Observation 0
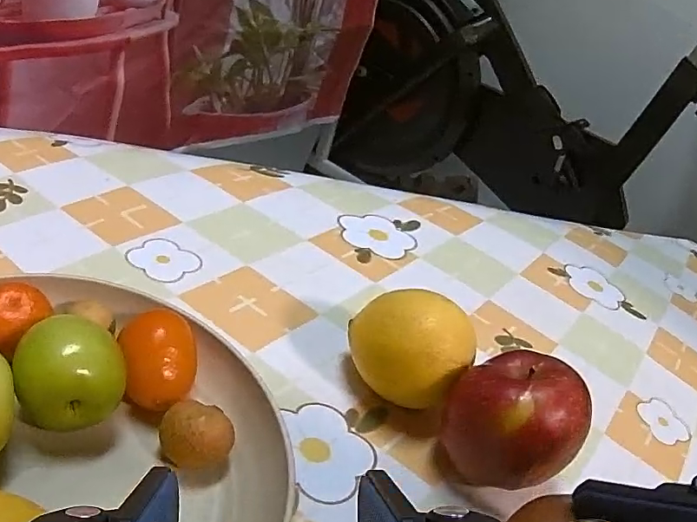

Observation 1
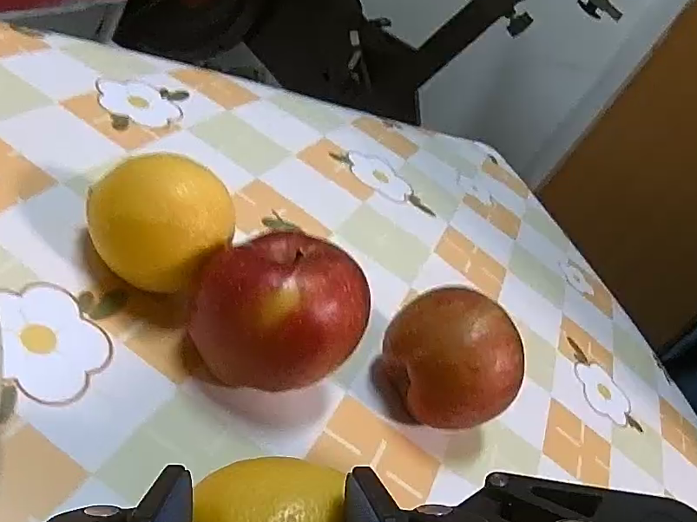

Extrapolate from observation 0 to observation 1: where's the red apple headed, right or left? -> left
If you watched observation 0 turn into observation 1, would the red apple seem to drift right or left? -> left
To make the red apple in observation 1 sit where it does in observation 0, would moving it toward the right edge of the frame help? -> yes
